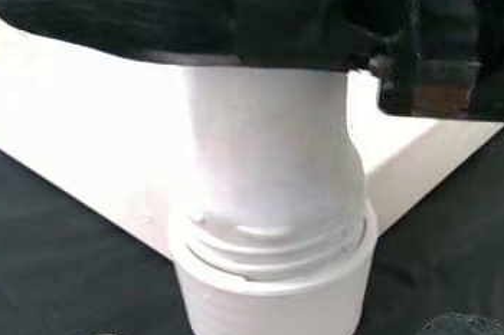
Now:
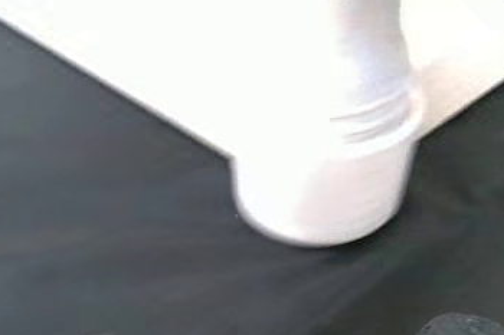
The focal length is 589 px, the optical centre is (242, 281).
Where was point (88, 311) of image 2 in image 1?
out of view
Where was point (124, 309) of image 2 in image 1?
out of view
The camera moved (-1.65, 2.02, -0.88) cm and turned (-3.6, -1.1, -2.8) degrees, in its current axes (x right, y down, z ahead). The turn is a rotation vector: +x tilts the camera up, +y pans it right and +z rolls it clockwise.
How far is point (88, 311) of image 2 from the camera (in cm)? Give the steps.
In image 1: out of view, so can't triangulate
Depth ≈ 17.8 cm
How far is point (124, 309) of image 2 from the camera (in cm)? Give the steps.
In image 1: out of view, so can't triangulate
Depth ≈ 17.8 cm
